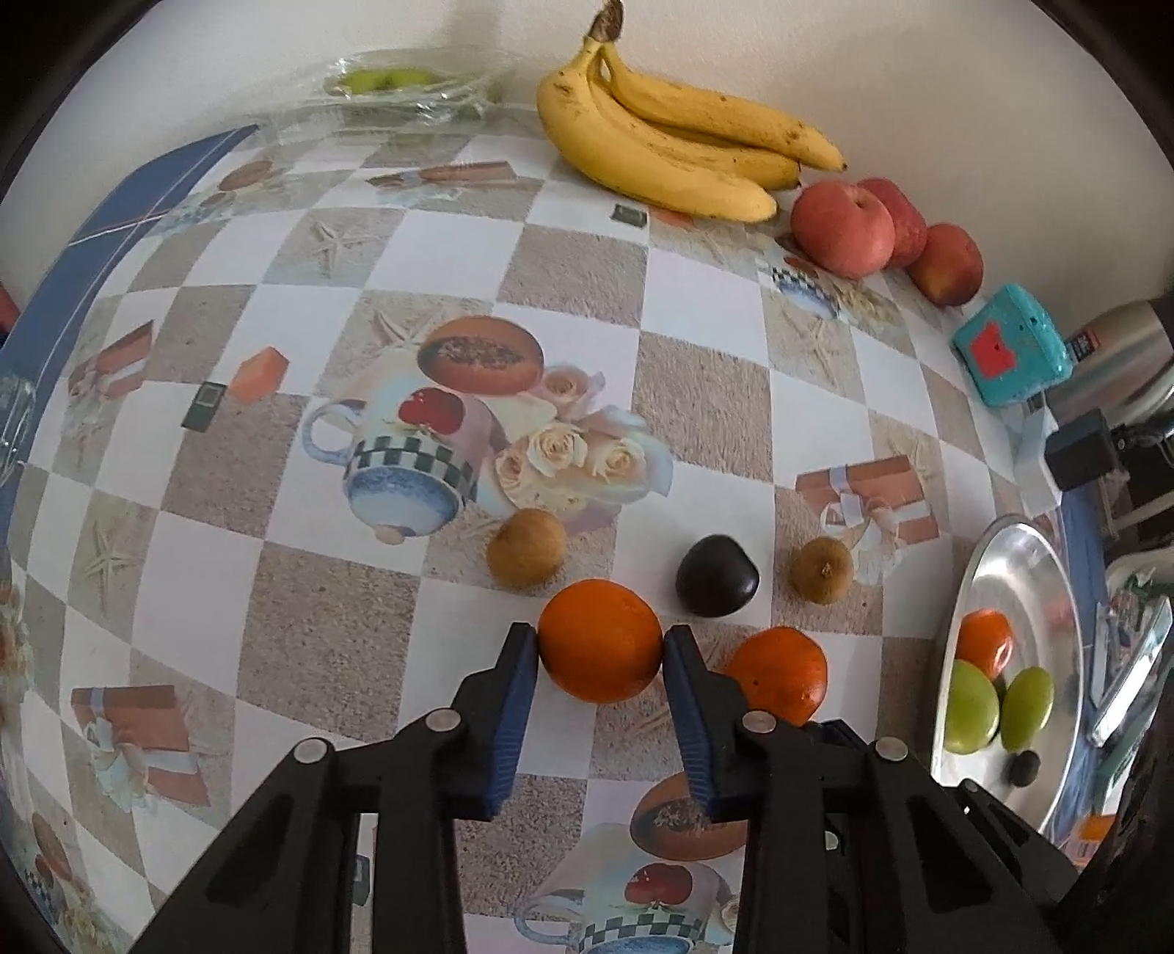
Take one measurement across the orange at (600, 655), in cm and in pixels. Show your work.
Physical size: about 3.6 cm
Opposite edges: (600, 579), (600, 703)
Apparent size = 703 - 579 = 124 px
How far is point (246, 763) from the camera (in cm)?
10.9
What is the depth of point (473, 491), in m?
0.157
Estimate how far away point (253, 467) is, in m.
0.141
